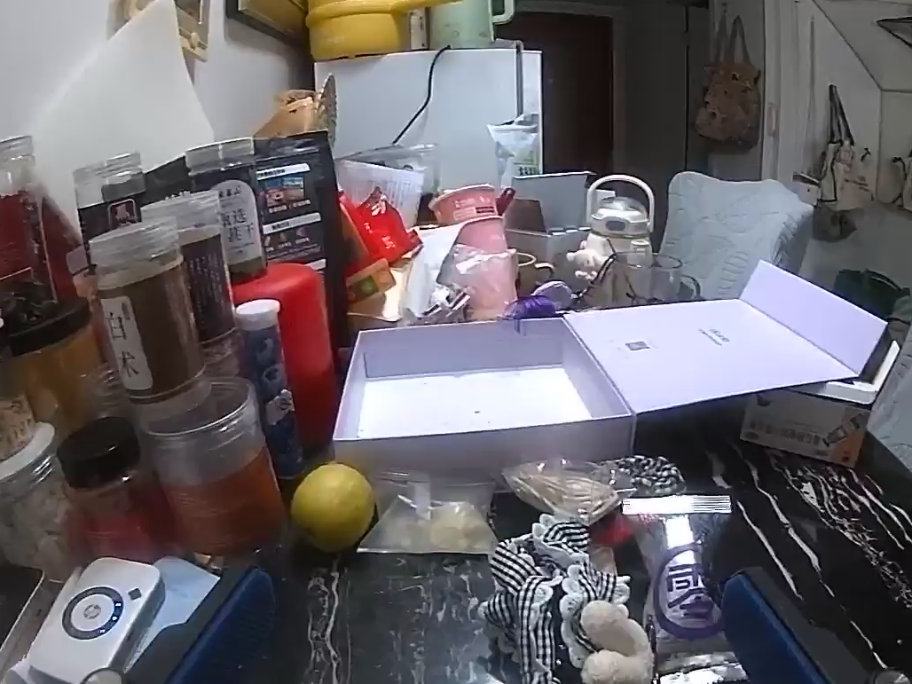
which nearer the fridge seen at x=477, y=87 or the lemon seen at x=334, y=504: the lemon
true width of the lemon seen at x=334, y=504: 53 millimeters
